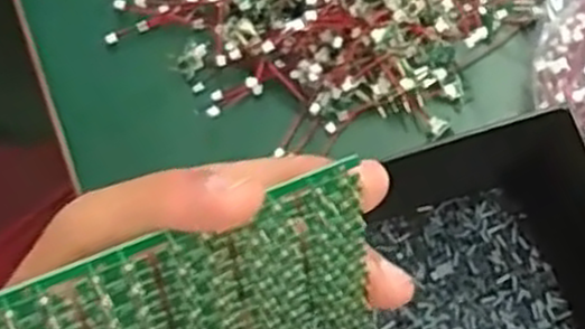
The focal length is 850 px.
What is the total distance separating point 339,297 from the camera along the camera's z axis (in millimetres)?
233

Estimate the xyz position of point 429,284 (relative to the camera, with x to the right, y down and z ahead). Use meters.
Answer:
(0.054, 0.048, 0.333)

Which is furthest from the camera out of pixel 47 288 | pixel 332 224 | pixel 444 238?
pixel 444 238

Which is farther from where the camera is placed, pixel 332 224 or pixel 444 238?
pixel 444 238

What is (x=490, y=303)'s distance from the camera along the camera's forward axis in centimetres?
32.7

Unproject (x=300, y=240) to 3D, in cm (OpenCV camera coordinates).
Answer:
(0.2, 1.9, 21.4)

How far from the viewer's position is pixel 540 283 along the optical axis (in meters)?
0.33

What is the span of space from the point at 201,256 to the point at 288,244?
0.074 feet

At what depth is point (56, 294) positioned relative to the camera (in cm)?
19.0

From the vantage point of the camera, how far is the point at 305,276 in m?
0.22

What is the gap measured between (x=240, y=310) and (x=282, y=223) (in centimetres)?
2.7

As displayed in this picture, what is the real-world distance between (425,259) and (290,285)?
13.1 cm

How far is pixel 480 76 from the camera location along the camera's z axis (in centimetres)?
42.7

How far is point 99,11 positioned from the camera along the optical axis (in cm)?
45.8

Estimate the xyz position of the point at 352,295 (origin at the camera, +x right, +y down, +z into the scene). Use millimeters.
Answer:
(17, 36, 235)

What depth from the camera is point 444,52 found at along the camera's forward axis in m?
0.42

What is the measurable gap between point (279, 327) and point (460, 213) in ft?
0.47

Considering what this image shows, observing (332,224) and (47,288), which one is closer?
(47,288)

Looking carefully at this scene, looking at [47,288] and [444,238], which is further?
[444,238]

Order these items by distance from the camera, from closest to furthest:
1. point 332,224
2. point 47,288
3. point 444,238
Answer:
point 47,288 < point 332,224 < point 444,238

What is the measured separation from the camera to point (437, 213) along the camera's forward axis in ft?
1.15
